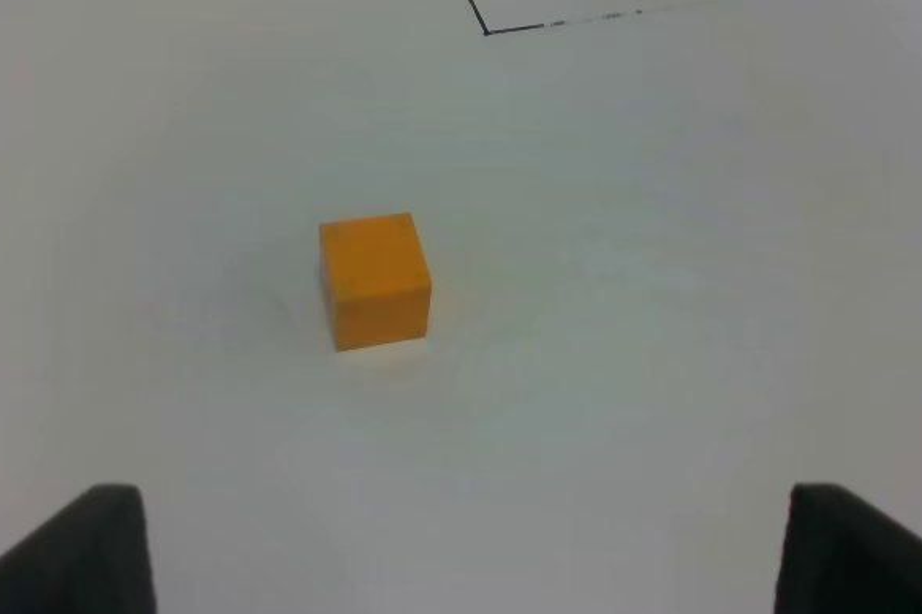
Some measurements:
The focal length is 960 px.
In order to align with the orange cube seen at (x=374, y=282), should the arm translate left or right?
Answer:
Left
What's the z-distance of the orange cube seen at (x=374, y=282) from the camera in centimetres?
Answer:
38.1 centimetres
